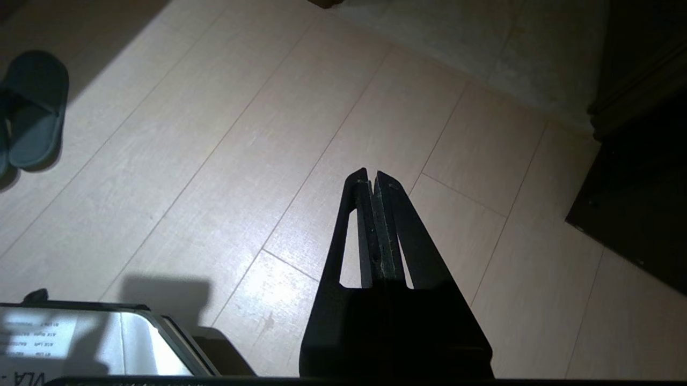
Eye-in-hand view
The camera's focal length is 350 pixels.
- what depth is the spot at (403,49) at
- Around 0.828 meters.
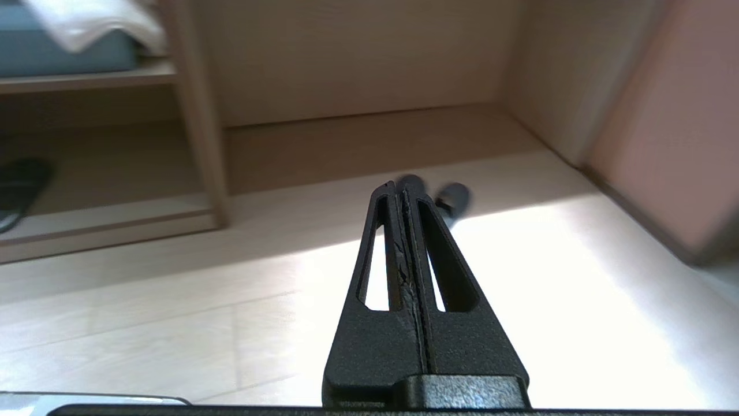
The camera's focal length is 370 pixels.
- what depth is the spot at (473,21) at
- Around 1.356 meters.
